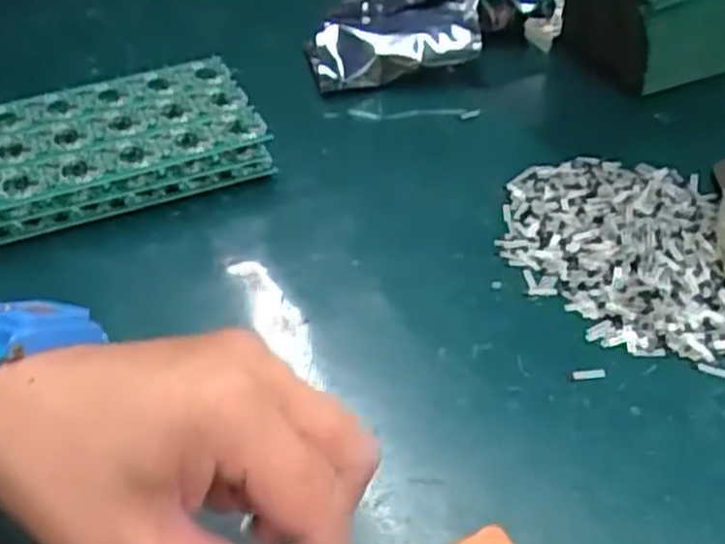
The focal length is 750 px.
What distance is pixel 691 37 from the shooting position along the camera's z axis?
52.2 cm

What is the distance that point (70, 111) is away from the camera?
48.8 centimetres

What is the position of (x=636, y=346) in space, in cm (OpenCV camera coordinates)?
(13.2, 3.6, 36.5)

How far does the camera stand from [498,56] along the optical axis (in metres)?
0.57

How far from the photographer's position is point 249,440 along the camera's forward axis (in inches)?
8.05

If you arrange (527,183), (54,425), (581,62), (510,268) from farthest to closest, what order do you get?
(581,62)
(527,183)
(510,268)
(54,425)

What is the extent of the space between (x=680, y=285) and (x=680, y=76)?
228mm

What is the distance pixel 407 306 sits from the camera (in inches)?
15.39

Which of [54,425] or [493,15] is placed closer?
[54,425]

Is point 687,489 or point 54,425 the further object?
point 687,489

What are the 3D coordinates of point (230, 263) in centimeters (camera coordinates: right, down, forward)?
(-7.5, -0.5, 42.4)

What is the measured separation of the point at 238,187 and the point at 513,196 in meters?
0.17

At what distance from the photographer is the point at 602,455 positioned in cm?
32.5

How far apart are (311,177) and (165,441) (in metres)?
0.29

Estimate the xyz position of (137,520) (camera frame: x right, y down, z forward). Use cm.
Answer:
(-6.1, 6.7, 20.4)

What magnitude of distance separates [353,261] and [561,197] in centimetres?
13.0

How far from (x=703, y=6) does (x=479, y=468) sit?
368 millimetres

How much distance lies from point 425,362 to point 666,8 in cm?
30.7

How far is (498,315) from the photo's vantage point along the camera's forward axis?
1.263 feet

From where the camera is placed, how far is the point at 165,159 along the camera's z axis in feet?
1.48

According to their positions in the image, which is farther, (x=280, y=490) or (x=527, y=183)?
(x=527, y=183)

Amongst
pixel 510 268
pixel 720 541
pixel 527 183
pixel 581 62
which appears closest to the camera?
pixel 720 541

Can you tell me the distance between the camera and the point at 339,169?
0.47m
